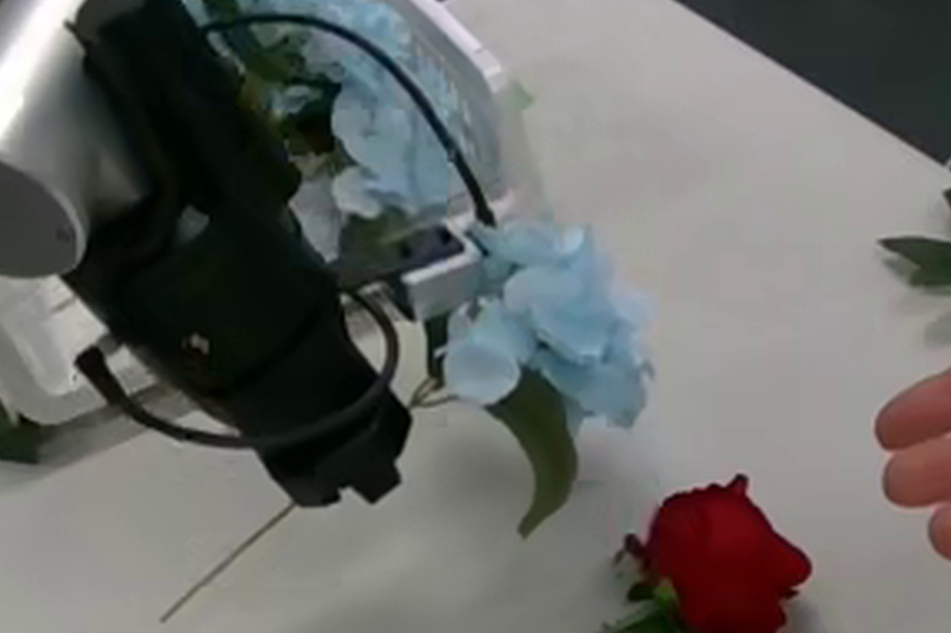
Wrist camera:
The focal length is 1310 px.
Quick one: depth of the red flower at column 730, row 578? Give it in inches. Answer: Approx. 22.8 in
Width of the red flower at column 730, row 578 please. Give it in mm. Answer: Approx. 54 mm
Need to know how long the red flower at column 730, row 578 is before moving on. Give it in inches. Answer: Approx. 3.1 in
